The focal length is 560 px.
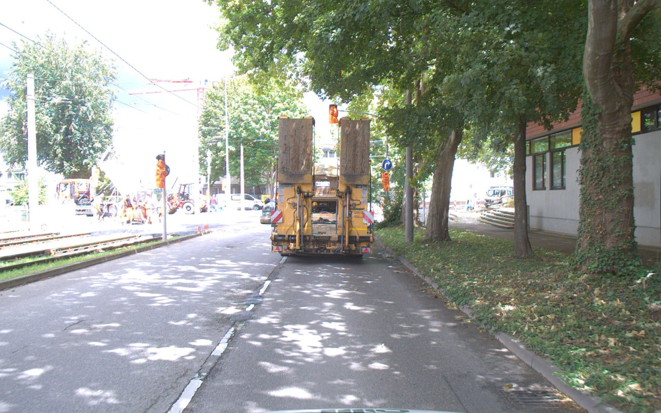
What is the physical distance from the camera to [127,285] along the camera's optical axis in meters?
9.95

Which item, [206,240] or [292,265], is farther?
[206,240]

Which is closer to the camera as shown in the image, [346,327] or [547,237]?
[346,327]

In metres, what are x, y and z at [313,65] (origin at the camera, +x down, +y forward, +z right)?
(-2.54, 10.80, -0.44)

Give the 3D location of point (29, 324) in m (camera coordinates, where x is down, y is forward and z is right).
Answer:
(1.41, 6.77, -3.73)

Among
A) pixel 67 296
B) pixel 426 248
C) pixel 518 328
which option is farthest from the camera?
pixel 426 248

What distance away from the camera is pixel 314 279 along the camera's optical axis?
1117 cm

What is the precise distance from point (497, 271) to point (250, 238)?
14252 mm

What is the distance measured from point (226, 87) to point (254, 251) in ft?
177

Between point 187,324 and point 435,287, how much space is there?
4.93 m

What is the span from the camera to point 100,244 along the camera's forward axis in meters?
20.7

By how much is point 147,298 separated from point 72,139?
2294 inches

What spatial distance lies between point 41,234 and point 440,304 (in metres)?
20.5

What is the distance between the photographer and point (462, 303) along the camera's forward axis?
321 inches

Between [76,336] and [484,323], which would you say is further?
[484,323]

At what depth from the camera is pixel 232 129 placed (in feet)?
196

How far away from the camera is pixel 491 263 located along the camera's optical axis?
11040 mm

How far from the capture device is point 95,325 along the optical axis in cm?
670

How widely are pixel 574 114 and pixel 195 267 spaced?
338 inches

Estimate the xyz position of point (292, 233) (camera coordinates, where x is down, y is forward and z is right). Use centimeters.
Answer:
(70, 1341, -104)

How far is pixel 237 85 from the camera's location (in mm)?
66912

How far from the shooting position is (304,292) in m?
9.51

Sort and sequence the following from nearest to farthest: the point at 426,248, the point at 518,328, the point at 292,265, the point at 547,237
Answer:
the point at 518,328, the point at 292,265, the point at 426,248, the point at 547,237
